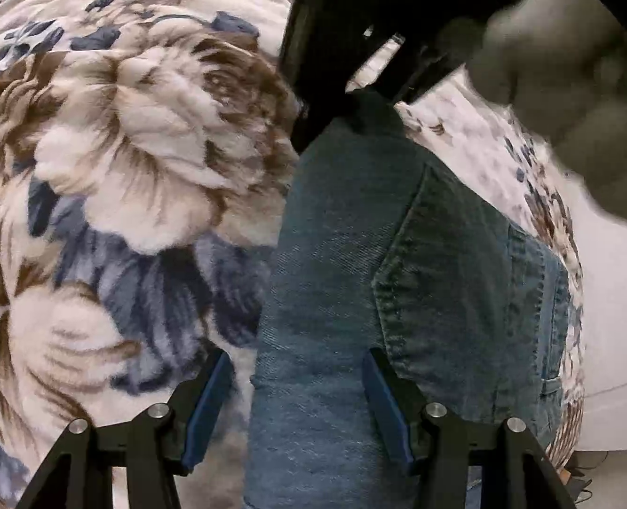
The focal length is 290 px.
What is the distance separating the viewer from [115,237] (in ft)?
0.375

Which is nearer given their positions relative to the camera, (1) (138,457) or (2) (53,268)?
(1) (138,457)

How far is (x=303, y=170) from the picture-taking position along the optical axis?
144 millimetres

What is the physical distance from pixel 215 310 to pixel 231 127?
106mm

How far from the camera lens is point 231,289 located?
135mm

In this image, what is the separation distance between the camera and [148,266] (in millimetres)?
119

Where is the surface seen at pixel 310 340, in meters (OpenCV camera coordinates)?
(-0.001, 0.034, 0.111)

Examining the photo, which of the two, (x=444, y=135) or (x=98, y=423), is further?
(x=444, y=135)

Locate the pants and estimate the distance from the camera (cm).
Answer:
(367,315), 11.5 cm

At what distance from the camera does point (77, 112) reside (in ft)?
0.366

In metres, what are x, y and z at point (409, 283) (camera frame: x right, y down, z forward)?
(0.043, 0.012, 0.124)

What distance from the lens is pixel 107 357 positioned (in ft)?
0.327

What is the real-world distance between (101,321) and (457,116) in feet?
1.157

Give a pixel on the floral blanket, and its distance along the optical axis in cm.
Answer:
(114, 184), 11.9 cm

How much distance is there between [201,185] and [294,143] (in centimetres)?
6.5

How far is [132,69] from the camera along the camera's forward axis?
13.2 centimetres

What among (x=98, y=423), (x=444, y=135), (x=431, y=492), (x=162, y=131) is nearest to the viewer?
(x=431, y=492)

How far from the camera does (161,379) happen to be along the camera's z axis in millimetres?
108

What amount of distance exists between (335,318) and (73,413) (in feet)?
0.433
